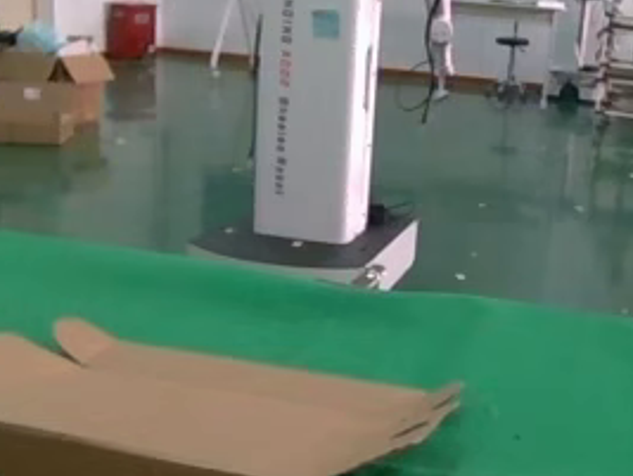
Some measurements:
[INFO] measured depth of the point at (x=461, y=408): 24.5 inches
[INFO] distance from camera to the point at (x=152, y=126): 210.3 inches
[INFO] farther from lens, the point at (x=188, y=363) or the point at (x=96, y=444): the point at (x=188, y=363)
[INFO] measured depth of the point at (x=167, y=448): 19.0 inches
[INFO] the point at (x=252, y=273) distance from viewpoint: 34.3 inches
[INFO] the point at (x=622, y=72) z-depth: 231.1 inches
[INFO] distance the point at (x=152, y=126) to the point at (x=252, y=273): 180.9 inches
